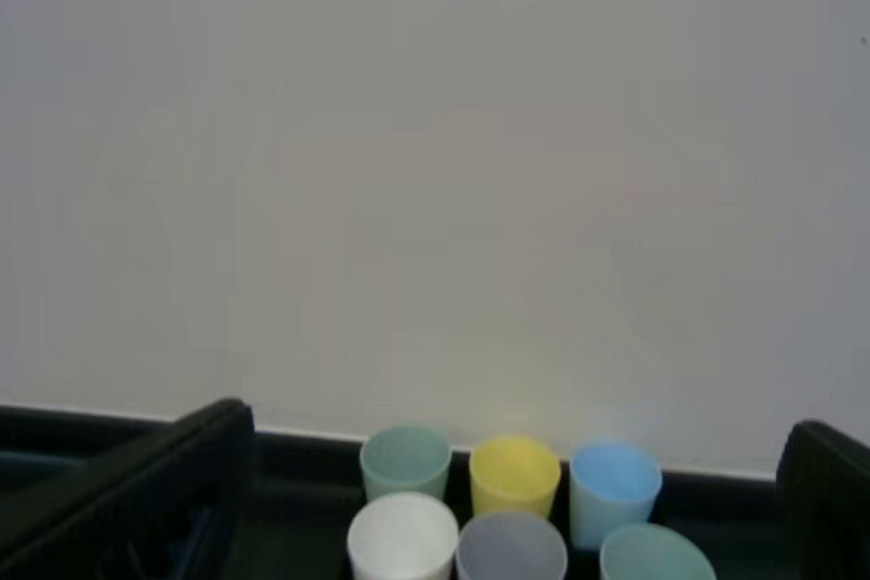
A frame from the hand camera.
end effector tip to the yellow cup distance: 40.1cm
